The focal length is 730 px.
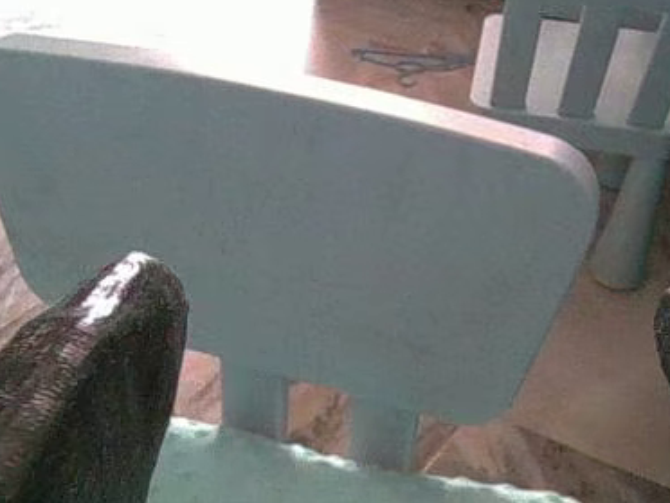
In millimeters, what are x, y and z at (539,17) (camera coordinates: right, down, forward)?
(255, -290, 897)

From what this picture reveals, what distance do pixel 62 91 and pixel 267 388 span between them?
0.760 ft

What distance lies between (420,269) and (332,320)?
72 mm

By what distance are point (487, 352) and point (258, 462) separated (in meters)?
0.16

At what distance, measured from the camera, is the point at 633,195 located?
1069mm

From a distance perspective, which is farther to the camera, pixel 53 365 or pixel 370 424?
pixel 370 424

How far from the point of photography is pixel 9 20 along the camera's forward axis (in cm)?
186.6

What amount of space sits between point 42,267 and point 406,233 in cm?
26.6

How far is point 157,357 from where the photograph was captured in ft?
0.30

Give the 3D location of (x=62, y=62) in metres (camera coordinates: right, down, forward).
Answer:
(-0.152, -0.106, 0.419)

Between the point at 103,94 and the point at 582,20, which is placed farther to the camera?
the point at 582,20

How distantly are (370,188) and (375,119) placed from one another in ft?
0.13

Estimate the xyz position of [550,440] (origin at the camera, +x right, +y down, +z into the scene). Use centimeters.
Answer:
(29.5, 25.7, 98.2)

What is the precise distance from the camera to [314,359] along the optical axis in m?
0.47

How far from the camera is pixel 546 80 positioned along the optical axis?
39.16 inches

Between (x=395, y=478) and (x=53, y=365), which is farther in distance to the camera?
(x=395, y=478)

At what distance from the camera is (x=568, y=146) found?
0.37m

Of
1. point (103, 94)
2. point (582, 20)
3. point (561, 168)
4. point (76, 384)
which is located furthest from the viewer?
point (582, 20)

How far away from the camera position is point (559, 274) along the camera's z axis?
38.2cm

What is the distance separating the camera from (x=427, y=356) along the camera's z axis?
0.44 meters

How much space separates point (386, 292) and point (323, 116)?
110mm

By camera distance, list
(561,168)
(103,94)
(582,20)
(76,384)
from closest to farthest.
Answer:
1. (76,384)
2. (561,168)
3. (103,94)
4. (582,20)

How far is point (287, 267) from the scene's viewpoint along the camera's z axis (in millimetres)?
440
